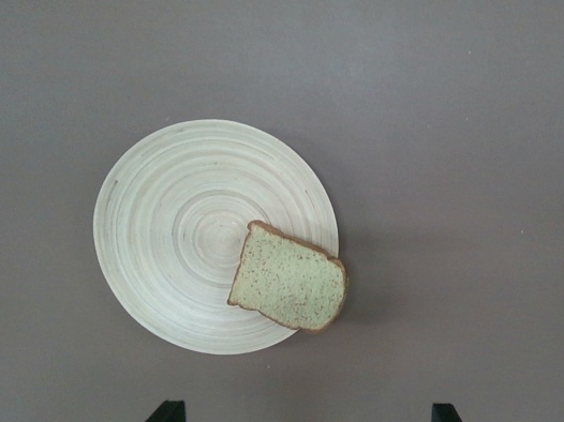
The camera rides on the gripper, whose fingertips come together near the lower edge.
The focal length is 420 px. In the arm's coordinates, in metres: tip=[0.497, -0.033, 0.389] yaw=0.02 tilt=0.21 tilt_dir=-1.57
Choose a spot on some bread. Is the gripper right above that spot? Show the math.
Bread: at (288, 281)
Going straight down, the gripper lands at: (328, 220)
Offset right in the image ≈ -0.050 m
Offset up in the image ≈ -0.073 m
Image right, in the arm's axes = (cos(yaw), sin(yaw)) = (cos(0.02), sin(0.02)) = (1.000, 0.020)
Image up, in the arm's axes = (-sin(yaw), cos(yaw)) = (-0.020, 1.000)
Move = offset right × image right + offset up × image up = -0.050 × (1.000, 0.020) + (-0.073) × (-0.020, 1.000) = (-0.049, -0.074) m
New position = tip + move = (0.497, -0.033) + (-0.049, -0.074) = (0.448, -0.107) m
Length of the move = √((-0.049)² + (-0.074)²) = 0.089 m
Lined up (within 0.02 m)? 0.089 ≥ 0.02, so no
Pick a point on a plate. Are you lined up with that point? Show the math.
Plate: at (179, 200)
Going straight down, the gripper lands at: (328, 220)
Offset right in the image ≈ -0.187 m
Offset up in the image ≈ 0.025 m
Image right, in the arm's axes = (cos(yaw), sin(yaw)) = (cos(0.02), sin(0.02)) = (1.000, 0.020)
Image up, in the arm's axes = (-sin(yaw), cos(yaw)) = (-0.020, 1.000)
Move = offset right × image right + offset up × image up = -0.187 × (1.000, 0.020) + 0.025 × (-0.020, 1.000) = (-0.188, 0.021) m
New position = tip + move = (0.497, -0.033) + (-0.188, 0.021) = (0.309, -0.012) m
Length of the move = √((-0.188)² + 0.021²) = 0.189 m
Lined up (within 0.02 m)? 0.189 ≥ 0.02, so no
